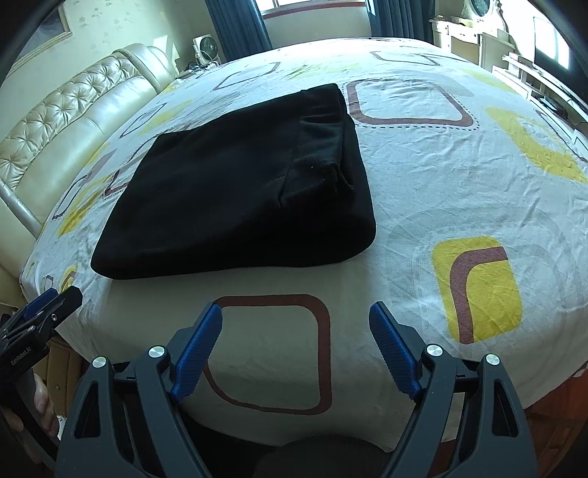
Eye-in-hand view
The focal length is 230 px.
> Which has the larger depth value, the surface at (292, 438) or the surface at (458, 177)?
The surface at (458, 177).
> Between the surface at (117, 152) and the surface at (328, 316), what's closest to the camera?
The surface at (328, 316).
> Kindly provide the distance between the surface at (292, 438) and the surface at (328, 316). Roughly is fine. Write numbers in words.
Four inches.
